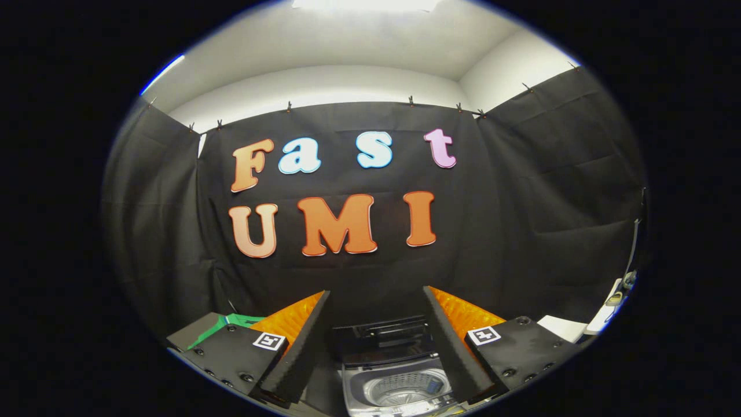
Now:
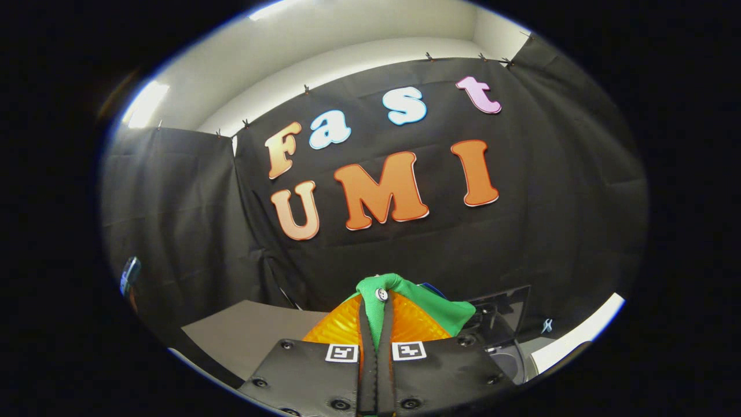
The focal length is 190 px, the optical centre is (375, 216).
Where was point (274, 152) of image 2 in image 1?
[241, 164]
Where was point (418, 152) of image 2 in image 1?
[376, 196]
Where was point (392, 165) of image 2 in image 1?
[351, 205]
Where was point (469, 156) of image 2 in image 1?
[417, 205]
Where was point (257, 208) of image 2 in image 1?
[211, 217]
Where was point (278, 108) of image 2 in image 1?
[255, 118]
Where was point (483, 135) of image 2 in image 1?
[433, 186]
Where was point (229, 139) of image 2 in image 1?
[198, 136]
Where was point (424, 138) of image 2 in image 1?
[383, 184]
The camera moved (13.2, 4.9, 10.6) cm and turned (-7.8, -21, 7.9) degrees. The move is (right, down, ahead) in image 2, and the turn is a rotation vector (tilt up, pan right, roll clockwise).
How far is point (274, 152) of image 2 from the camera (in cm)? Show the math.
In image 1: (241, 164)
Lens distortion: too large to triangulate
Depth by eye ~ 102.1 cm
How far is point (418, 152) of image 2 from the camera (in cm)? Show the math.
In image 1: (376, 196)
Lens distortion: too large to triangulate
Depth by eye ~ 77.9 cm
